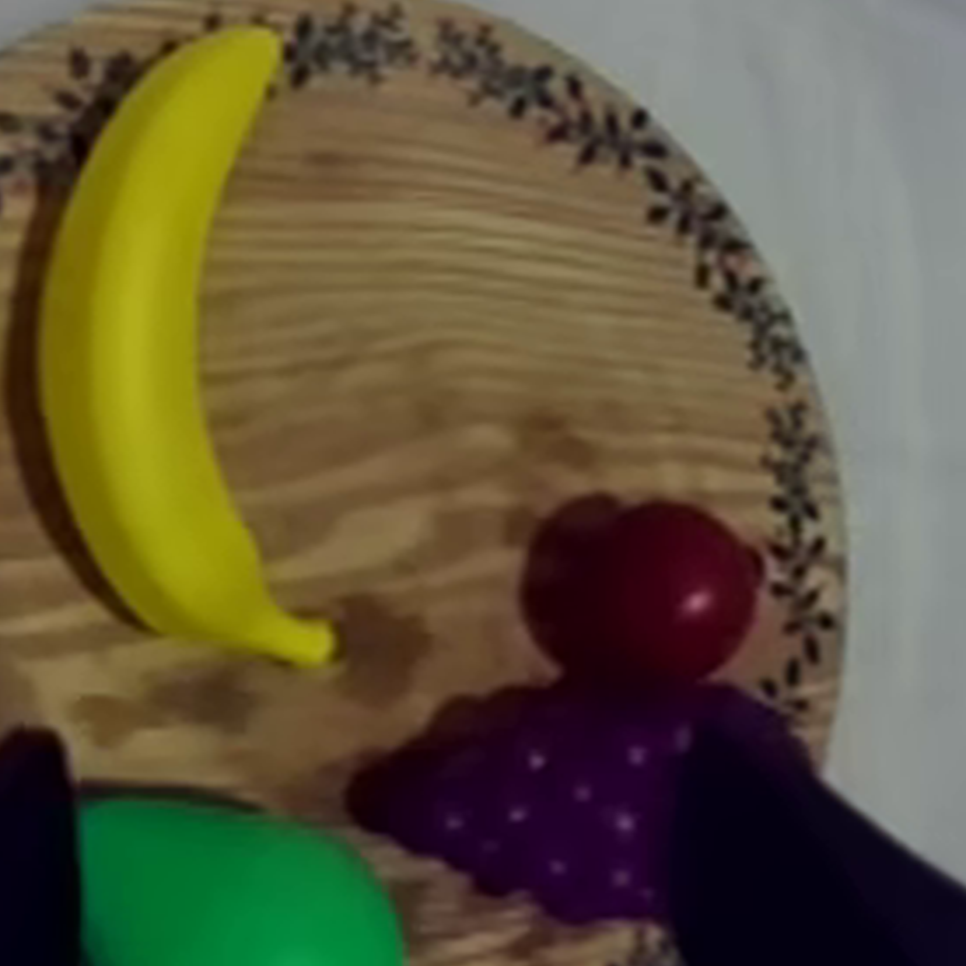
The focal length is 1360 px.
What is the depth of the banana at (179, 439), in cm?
31.7
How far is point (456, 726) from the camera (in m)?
0.365
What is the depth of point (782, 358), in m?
0.412
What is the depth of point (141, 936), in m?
0.285
